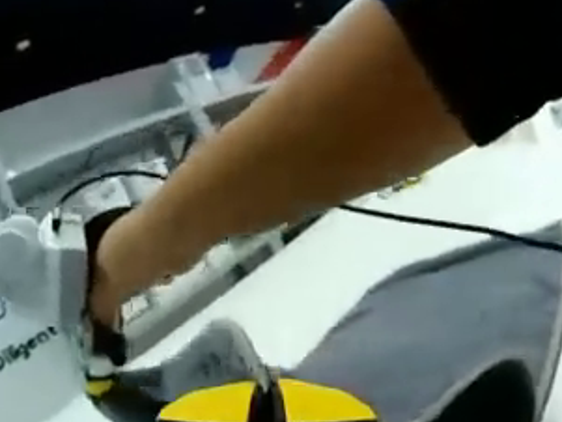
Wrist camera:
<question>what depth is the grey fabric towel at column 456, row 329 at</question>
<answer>around 35.9 centimetres</answer>
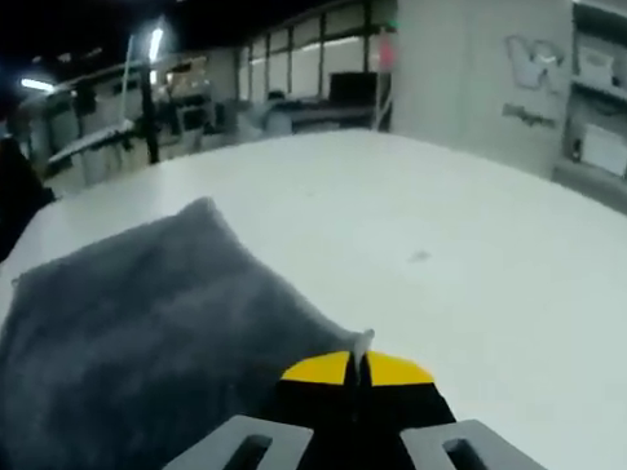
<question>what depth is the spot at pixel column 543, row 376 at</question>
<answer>around 12.0 centimetres</answer>
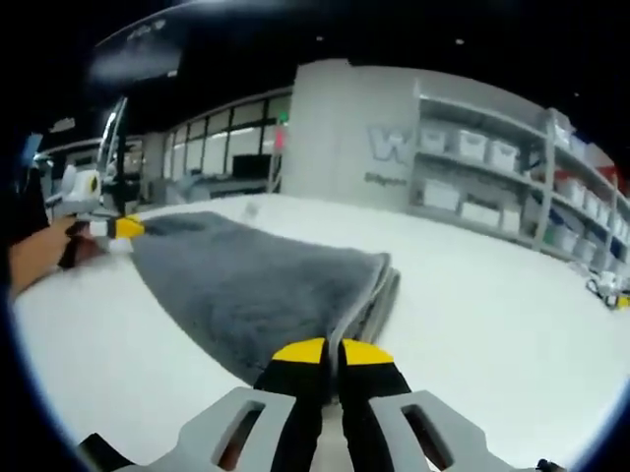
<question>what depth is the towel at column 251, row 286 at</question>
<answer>around 16.0 centimetres</answer>
